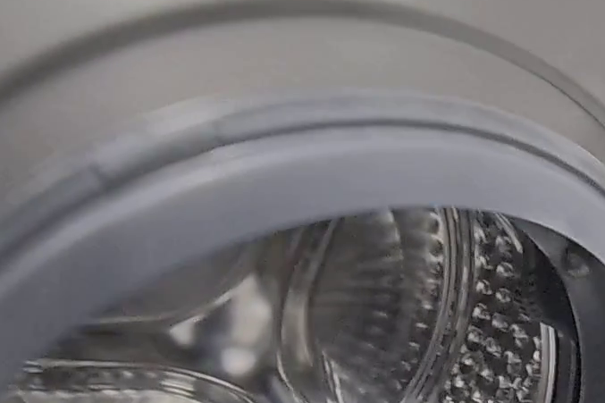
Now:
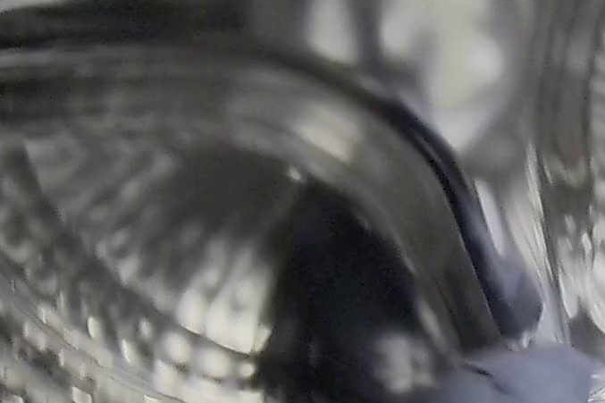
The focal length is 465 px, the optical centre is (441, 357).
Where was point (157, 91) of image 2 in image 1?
[103, 371]
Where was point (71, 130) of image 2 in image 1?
[65, 390]
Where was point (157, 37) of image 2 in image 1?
[100, 347]
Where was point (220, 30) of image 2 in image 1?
[131, 342]
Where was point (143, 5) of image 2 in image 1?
[90, 334]
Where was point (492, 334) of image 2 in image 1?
out of view
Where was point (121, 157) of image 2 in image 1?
out of view
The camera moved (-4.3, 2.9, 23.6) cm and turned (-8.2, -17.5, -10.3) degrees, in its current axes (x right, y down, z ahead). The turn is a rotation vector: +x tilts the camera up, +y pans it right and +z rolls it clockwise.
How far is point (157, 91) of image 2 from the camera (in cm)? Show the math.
In image 1: (103, 371)
Lens distortion: too large to triangulate
Depth by eye ≈ 15.7 cm
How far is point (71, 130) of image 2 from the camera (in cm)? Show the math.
In image 1: (65, 390)
Lens distortion: too large to triangulate
Depth by eye ≈ 15.7 cm
